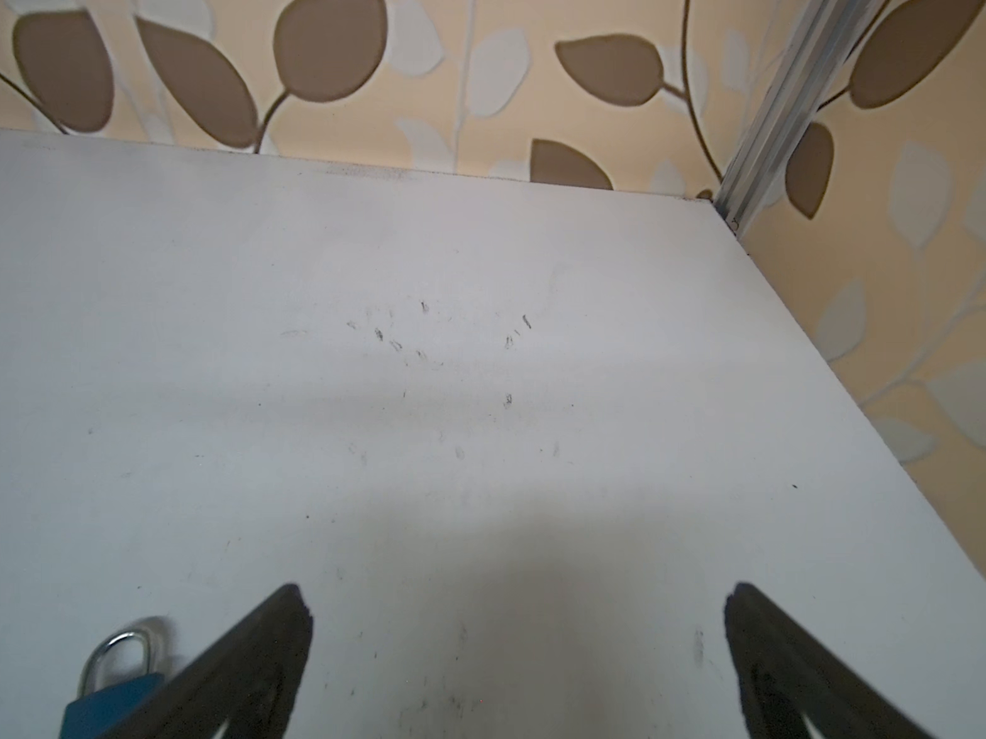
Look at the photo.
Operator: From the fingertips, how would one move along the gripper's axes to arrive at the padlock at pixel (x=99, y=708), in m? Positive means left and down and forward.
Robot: (0.133, 0.064, 0.014)
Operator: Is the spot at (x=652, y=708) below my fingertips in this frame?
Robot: yes
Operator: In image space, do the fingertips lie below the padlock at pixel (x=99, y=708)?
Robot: no
